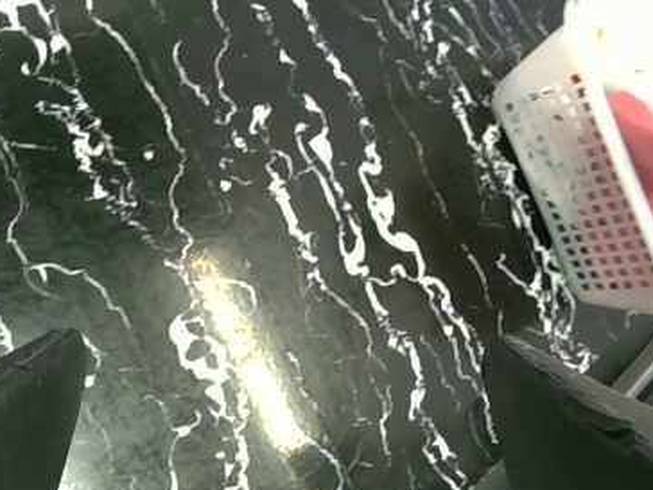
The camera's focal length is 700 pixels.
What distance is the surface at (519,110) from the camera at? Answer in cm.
Roughly 54.6 cm
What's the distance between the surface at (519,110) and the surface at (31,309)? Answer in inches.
Roughly 15.2 in
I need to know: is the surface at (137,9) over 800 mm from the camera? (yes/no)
No
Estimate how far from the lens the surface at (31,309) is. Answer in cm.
Roughly 32.6 cm
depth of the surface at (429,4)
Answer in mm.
Roughly 552 mm
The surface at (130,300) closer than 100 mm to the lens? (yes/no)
No
